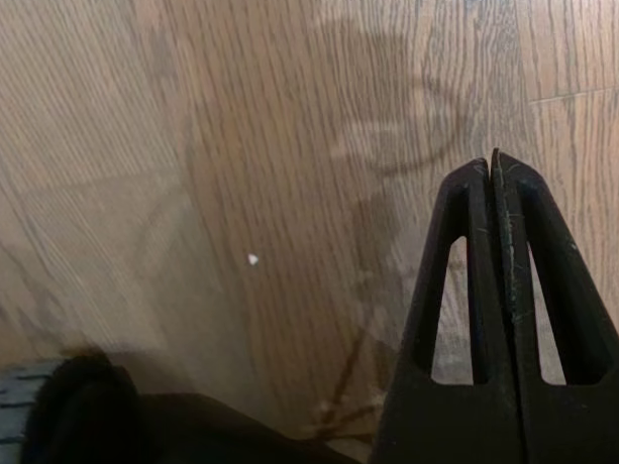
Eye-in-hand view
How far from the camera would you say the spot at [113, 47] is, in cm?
46.3cm
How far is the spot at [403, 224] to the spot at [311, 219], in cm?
6.9cm
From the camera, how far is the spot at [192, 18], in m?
0.445m
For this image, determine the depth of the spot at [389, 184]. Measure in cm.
47.3cm
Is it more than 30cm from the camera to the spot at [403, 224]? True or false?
true
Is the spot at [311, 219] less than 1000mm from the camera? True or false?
true
